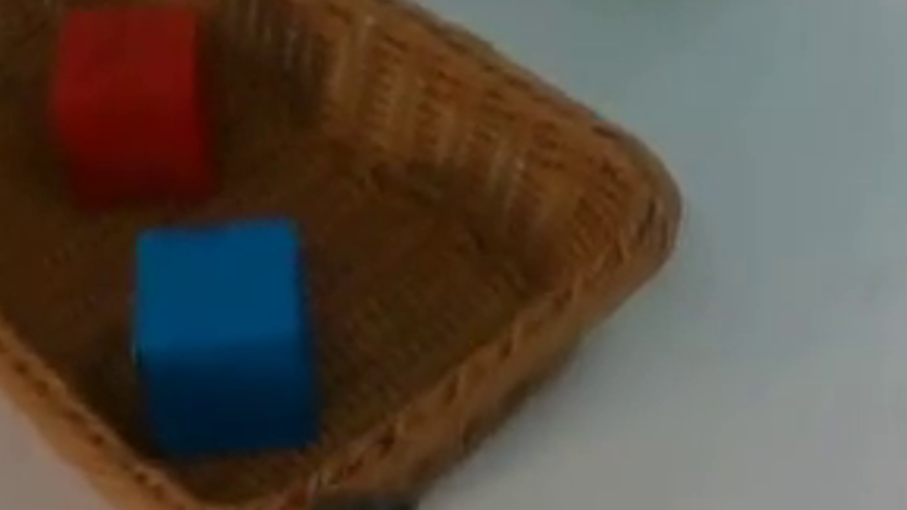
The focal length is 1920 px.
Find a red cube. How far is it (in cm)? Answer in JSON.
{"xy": [130, 127], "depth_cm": 63.8}
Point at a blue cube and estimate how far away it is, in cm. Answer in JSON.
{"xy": [222, 322], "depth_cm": 55.4}
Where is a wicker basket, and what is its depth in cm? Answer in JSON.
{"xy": [473, 215], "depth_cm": 63.9}
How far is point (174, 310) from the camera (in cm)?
56.0
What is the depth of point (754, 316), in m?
0.619
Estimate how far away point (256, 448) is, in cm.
58.0
